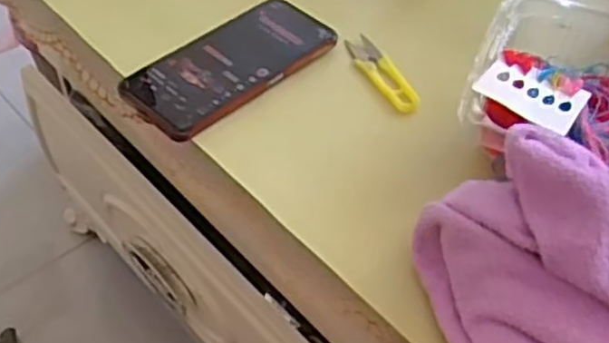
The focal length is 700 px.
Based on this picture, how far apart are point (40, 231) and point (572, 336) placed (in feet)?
3.00

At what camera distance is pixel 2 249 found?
1.08 metres

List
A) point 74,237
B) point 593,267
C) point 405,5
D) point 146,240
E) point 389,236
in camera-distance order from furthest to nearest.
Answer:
point 74,237, point 146,240, point 405,5, point 389,236, point 593,267

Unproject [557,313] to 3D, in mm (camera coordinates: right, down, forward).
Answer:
(128, 71, 352)

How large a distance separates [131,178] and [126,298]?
0.42m

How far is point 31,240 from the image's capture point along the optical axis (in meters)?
1.08

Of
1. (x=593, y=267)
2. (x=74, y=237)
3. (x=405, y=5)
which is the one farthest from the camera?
(x=74, y=237)

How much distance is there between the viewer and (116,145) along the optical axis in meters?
0.74

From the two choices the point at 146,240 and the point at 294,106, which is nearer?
the point at 294,106

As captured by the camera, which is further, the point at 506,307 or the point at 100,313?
the point at 100,313

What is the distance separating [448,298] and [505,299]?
3.5 centimetres

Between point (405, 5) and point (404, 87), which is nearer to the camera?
point (404, 87)

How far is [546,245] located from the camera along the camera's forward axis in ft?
1.17

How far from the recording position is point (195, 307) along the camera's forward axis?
703mm

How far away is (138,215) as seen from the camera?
743 mm

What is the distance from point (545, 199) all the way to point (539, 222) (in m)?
0.01

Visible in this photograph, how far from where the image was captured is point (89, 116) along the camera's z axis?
2.513 ft

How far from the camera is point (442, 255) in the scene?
1.288ft

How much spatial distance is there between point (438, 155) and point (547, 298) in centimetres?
15.5

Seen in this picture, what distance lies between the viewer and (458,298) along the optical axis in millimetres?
383

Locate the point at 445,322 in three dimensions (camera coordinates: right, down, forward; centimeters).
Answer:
(7.8, 8.3, 38.6)

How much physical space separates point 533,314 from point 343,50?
281mm

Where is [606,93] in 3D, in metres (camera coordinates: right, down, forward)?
(0.208, -0.053, 0.484)
